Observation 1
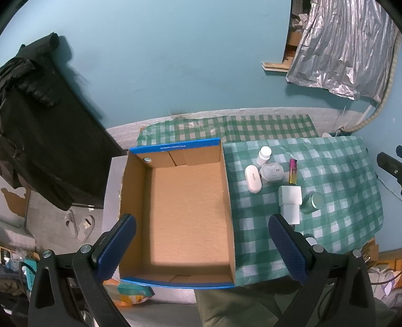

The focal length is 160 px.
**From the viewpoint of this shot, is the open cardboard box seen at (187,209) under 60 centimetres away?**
yes

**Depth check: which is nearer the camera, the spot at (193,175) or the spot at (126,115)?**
the spot at (193,175)

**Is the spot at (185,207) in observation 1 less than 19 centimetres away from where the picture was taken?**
no

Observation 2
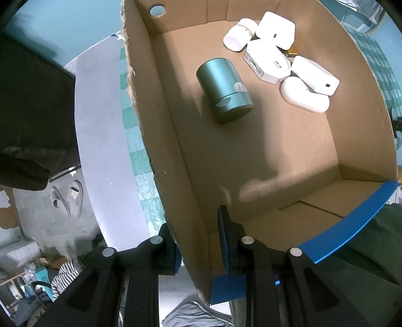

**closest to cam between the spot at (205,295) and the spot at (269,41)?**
the spot at (205,295)

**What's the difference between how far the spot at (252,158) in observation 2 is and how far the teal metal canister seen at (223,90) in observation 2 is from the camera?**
roughly 3.8 centimetres

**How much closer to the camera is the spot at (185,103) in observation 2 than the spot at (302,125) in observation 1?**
68.0 centimetres

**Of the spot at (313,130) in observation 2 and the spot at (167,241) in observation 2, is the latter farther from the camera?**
no

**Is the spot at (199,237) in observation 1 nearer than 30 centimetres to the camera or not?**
no

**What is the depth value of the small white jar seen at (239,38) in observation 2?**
roughly 15.5 centimetres

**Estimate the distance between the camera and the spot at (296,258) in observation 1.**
roughly 6.4 centimetres

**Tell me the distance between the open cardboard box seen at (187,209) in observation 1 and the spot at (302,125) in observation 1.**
roughly 90.3 centimetres

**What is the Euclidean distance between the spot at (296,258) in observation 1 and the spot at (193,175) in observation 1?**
roughly 37.6 centimetres

